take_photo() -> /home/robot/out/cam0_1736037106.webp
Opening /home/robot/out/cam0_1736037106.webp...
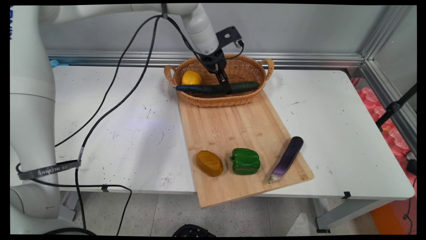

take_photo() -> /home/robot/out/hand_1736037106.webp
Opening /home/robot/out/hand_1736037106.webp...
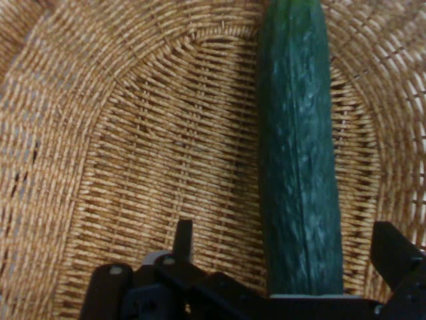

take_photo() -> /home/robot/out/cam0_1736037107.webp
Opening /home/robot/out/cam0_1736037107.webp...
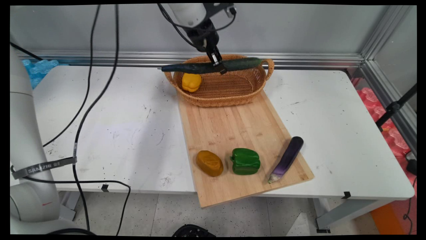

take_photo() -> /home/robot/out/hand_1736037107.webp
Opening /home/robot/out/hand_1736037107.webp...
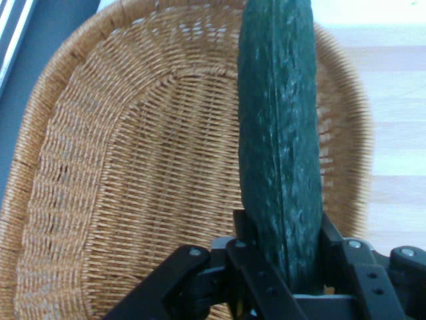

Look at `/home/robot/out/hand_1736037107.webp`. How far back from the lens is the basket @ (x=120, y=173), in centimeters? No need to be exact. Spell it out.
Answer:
thirty-six centimetres
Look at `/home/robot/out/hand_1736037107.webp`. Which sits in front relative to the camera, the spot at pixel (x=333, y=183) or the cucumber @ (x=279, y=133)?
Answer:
the cucumber @ (x=279, y=133)
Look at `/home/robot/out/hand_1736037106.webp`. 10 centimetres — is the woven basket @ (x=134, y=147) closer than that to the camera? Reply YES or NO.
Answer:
NO
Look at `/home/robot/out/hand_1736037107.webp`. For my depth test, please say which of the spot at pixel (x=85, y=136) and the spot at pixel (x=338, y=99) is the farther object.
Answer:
the spot at pixel (x=85, y=136)
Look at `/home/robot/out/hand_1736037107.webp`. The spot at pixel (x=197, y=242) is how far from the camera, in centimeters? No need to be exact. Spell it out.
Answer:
thirty-five centimetres
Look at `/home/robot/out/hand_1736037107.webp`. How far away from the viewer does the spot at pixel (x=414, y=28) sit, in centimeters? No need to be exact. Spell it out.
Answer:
thirty-six centimetres
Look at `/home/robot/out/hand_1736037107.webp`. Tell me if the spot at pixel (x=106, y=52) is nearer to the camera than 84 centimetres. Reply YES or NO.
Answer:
YES
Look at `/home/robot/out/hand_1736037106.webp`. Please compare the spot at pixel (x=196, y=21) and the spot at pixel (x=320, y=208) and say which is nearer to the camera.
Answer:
the spot at pixel (x=320, y=208)
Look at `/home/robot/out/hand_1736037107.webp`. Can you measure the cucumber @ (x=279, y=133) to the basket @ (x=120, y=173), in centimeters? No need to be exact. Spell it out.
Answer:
twenty-four centimetres
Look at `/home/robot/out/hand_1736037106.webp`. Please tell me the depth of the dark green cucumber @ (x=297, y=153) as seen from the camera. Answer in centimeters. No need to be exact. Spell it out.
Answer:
twenty centimetres
